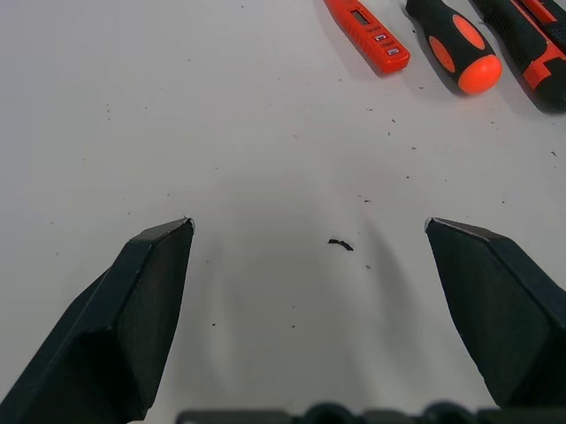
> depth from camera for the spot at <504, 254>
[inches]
about 2.8 inches
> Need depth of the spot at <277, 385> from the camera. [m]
about 0.133 metres
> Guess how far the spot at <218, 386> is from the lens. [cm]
about 13.4 centimetres
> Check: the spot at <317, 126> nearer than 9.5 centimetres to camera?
no
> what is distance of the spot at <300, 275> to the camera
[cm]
about 15.1 centimetres
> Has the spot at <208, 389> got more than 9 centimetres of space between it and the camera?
yes
